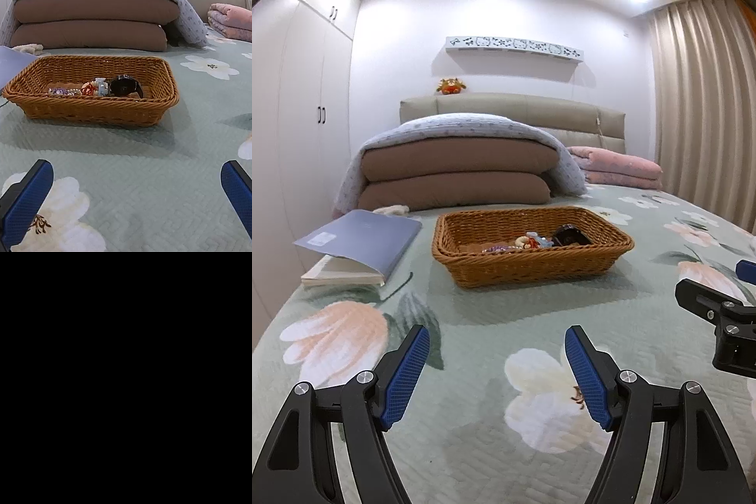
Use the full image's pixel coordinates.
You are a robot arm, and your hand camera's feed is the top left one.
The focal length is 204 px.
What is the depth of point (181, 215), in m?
0.195
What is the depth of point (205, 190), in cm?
22.5
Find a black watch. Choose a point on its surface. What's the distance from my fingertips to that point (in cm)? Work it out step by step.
Where the fingertips would meet: at (138, 160), depth ≈ 12.9 cm
Black watch: at (125, 87), depth ≈ 35.8 cm
Ahead = object depth − fingertip depth = 35.8 − 12.9 = 22.9 cm
Right of the fingertips ≈ -2.0 cm
Down from the fingertips ≈ -6.6 cm
Distance = √(ahead² + right² + down²) = √(22.9² + (-2.0)² + (-6.6)²) = 23.9 cm
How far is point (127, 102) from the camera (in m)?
0.273
